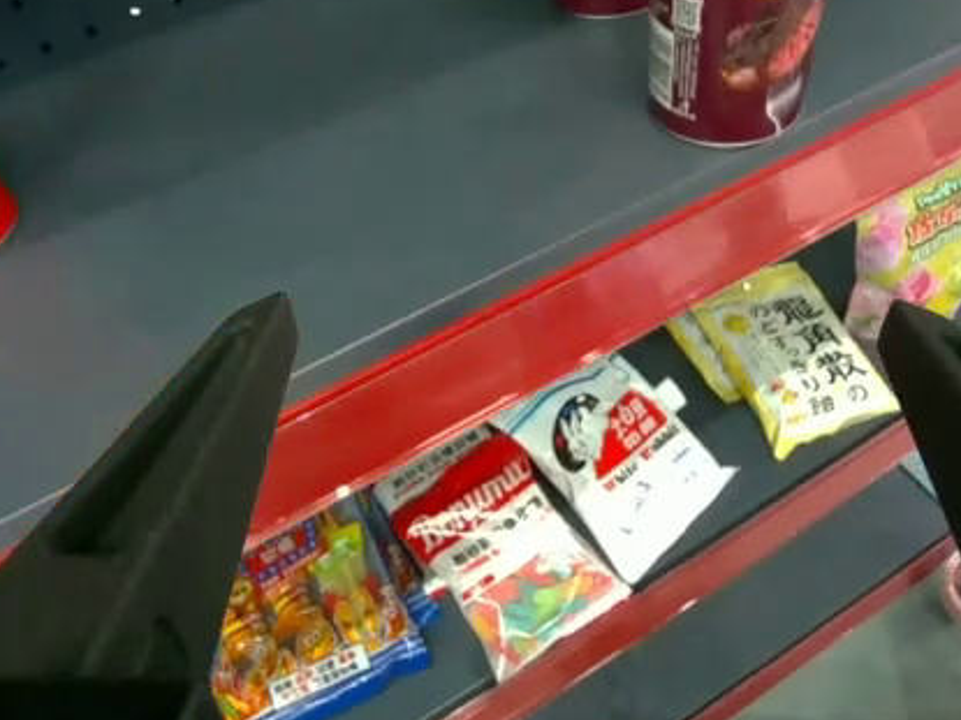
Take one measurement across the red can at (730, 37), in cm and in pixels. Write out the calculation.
True size: about 5.9 cm
Opposite edges: (651, 37), (813, 37)
Size in the image = 813 - 651 = 162 px
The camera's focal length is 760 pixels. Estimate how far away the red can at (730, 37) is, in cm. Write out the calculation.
Distance from the camera = focal length * true size / size in the image = 760 * 5.9 / 162 = 27.7 cm
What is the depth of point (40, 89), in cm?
41.9
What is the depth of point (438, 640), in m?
0.61
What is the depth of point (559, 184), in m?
0.30
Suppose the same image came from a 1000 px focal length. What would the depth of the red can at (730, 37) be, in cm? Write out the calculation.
Distance from the camera = focal length * true size / size in the image = 1000 * 5.9 / 162 = 36.4 cm
